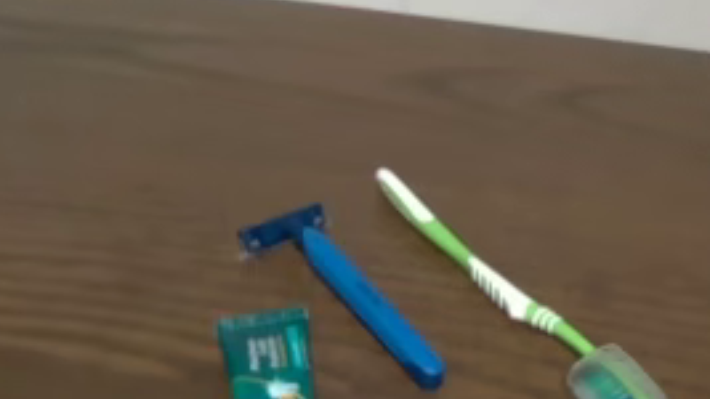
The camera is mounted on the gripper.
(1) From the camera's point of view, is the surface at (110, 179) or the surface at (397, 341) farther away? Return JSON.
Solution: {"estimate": "surface at (110, 179)"}
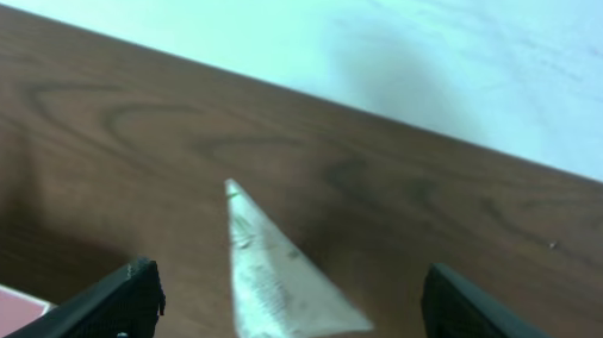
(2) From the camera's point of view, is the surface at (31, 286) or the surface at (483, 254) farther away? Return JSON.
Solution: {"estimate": "surface at (483, 254)"}
